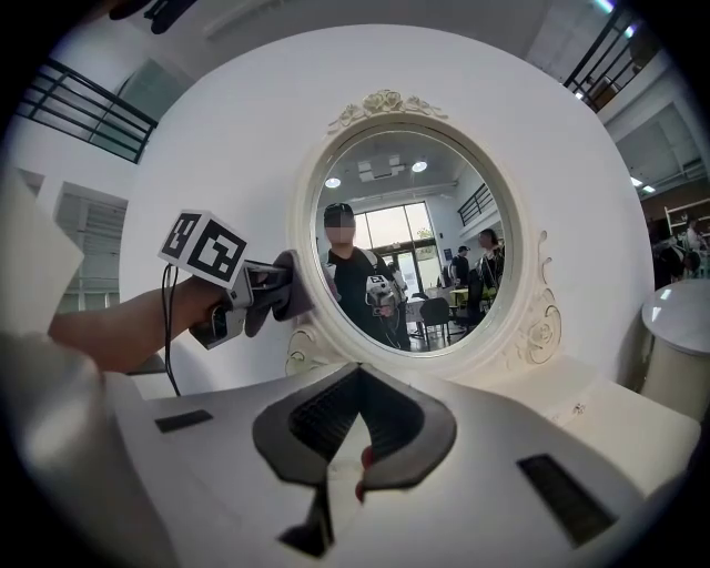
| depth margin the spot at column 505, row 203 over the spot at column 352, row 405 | 0.193 m |
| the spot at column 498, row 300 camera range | 0.305 m |
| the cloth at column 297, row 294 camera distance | 0.272 m |
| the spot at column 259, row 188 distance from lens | 0.364 m |
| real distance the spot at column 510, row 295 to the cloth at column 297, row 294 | 0.415 m |
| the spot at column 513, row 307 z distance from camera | 0.260 m |
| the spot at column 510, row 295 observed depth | 0.275 m |
